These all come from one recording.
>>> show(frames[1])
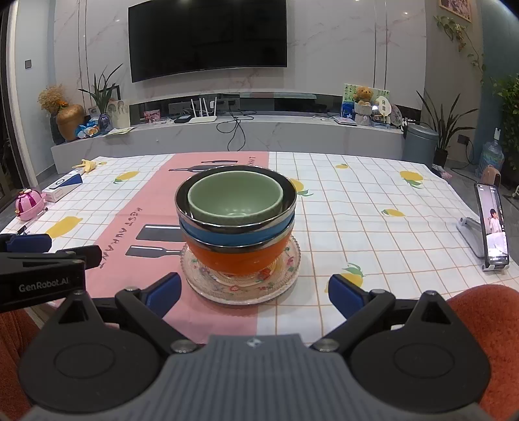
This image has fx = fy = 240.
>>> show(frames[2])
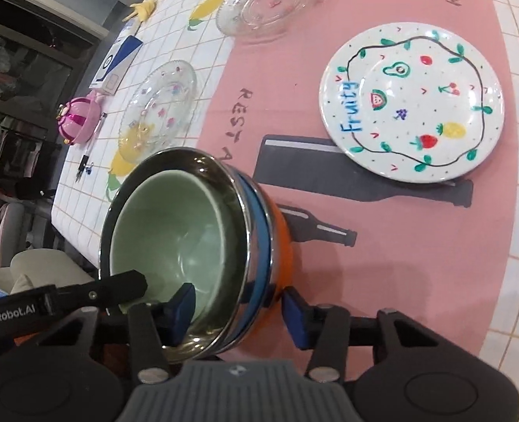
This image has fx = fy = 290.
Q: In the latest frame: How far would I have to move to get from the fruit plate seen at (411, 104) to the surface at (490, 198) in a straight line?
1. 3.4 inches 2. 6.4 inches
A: 1
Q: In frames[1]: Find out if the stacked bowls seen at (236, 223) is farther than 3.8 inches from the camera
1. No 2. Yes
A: 2
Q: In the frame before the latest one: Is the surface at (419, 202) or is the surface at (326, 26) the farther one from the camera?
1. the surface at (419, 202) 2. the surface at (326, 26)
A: 2
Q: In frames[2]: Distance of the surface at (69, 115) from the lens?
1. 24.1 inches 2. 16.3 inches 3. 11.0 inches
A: 2
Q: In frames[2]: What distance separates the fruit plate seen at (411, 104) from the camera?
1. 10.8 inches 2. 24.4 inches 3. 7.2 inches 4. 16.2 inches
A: 3
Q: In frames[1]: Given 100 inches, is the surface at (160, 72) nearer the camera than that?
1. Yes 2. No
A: 1
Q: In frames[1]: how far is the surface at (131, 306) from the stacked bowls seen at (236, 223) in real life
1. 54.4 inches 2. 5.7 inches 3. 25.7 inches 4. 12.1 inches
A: 2
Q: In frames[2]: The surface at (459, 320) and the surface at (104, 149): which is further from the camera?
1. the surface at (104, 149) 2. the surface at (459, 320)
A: 1
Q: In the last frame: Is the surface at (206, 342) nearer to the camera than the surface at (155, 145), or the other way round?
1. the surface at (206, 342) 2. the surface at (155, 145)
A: 1
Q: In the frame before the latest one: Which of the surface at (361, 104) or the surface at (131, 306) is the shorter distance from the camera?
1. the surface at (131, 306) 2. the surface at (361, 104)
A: 1
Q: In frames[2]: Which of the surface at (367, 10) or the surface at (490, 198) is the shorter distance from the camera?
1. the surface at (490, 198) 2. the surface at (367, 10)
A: 1
